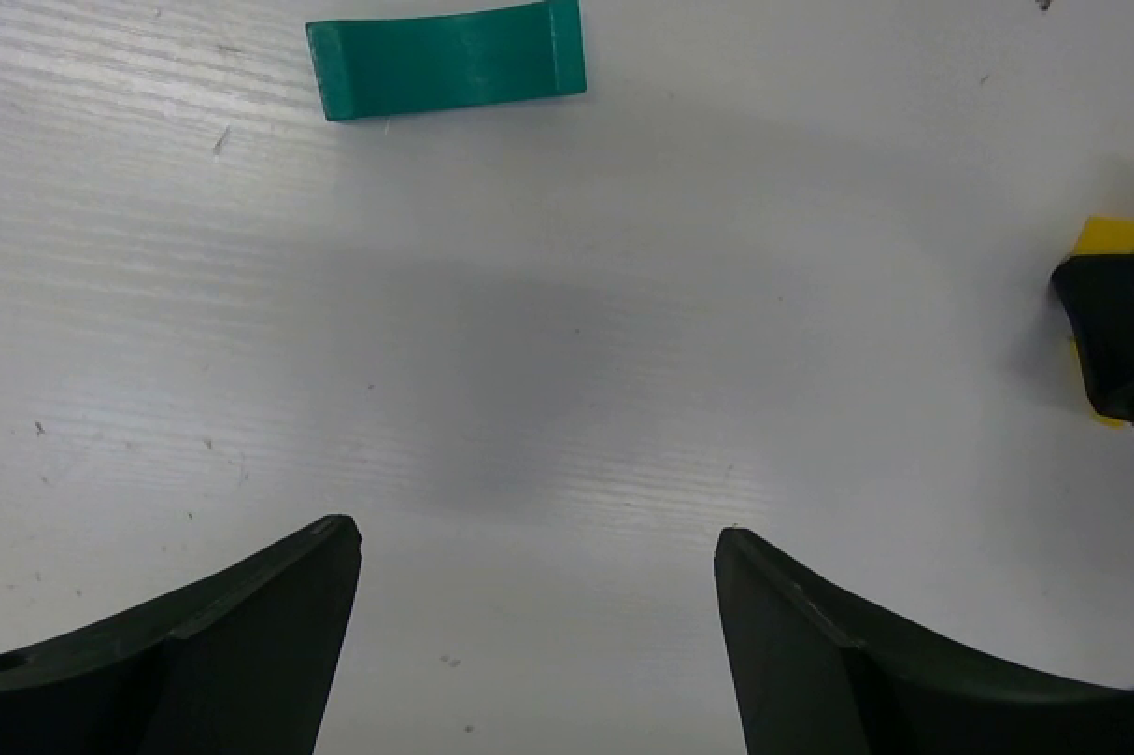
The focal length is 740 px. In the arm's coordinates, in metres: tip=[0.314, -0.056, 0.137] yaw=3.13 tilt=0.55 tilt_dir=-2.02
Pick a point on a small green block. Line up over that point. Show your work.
Small green block: pixel (382, 66)
Spot straight below the gripper: (459, 372)
Offset right in the picture ≈ -0.019 m
Offset up in the picture ≈ 0.096 m
Picture right, in the arm's axes = (cos(yaw), sin(yaw)) = (cos(3.13), sin(3.13)) = (-1.000, 0.012)
Picture up, in the arm's axes = (-sin(yaw), cos(yaw)) = (-0.012, -1.000)
Move = offset right × picture right + offset up × picture up = -0.019 × (-1.000, 0.012) + 0.096 × (-0.012, -1.000) = (0.018, -0.096) m
Goal = tip + move = (0.314, -0.056) + (0.018, -0.096) = (0.332, -0.152) m
Length of the move = √(0.018² + (-0.096)²) = 0.098 m
Lined up before the move (within 0.02 m)? 0.098 ≥ 0.02, so no
